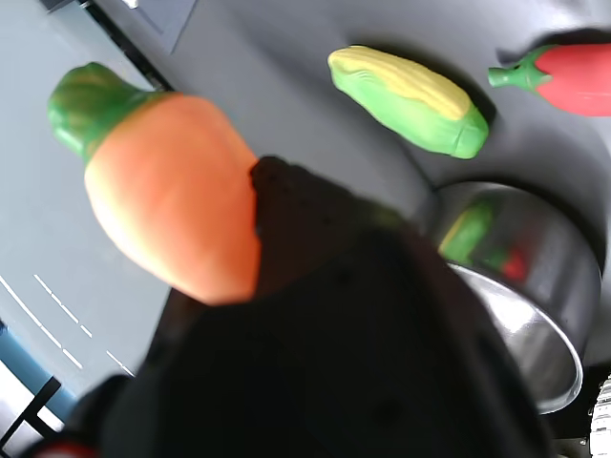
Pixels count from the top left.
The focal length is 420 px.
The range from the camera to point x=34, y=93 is 38cm.
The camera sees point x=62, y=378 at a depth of 40cm.
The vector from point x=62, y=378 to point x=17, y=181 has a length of 24cm.
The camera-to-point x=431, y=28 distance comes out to 22cm.
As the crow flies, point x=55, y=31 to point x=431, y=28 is 45cm.
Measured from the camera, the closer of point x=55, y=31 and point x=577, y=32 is point x=577, y=32.
